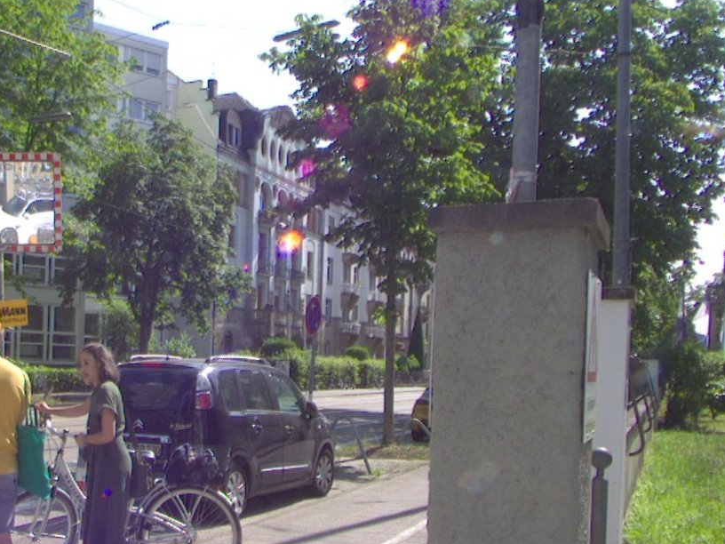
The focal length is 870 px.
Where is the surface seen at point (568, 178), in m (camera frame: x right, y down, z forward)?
(6.06, -2.66, 29.38)

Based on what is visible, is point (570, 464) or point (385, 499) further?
point (385, 499)

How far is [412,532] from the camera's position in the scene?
835cm

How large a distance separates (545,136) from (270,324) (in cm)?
5893

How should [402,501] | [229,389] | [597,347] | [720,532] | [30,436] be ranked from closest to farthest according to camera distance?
[597,347]
[30,436]
[720,532]
[229,389]
[402,501]

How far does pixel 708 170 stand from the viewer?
1279 inches

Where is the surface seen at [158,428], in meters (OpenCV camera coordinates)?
(-2.00, 1.47, 8.38)

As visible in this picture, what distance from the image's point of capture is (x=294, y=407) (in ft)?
34.1

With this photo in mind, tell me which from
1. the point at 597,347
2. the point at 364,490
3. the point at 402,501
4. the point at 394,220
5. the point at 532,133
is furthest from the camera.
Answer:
the point at 394,220

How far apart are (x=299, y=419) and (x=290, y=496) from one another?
1.17 metres

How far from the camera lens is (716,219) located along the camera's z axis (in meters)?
34.5

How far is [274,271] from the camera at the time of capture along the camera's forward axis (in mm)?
66308

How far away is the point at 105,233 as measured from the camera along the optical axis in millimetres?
35278

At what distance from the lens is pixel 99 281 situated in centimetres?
3615

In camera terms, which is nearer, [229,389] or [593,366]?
[593,366]

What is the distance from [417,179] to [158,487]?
11.4 m

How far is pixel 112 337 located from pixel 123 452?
42.1 metres

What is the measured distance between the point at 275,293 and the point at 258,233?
17.7 ft

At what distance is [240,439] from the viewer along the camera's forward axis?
8.73 m

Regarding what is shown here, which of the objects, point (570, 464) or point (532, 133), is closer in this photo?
point (570, 464)

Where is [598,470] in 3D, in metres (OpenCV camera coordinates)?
(0.72, 0.61, 2.93)

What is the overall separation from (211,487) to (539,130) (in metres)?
3.45

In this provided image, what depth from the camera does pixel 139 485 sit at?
17.9ft
